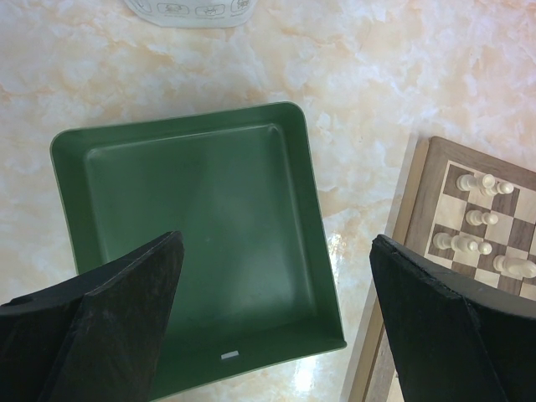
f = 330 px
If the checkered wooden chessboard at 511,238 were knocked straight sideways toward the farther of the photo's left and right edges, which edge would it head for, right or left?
Left.
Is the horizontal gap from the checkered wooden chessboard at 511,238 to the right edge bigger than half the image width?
No.
